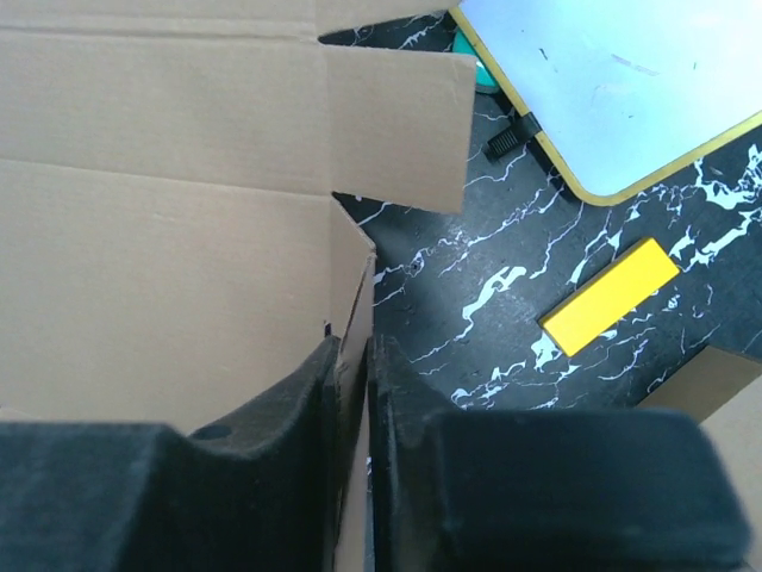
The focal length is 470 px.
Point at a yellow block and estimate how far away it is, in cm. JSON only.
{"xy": [644, 268], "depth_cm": 29.3}
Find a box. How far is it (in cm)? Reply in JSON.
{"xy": [716, 387], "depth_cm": 26.8}
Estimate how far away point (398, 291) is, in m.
0.32
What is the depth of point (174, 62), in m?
0.20
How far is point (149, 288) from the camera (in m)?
0.27
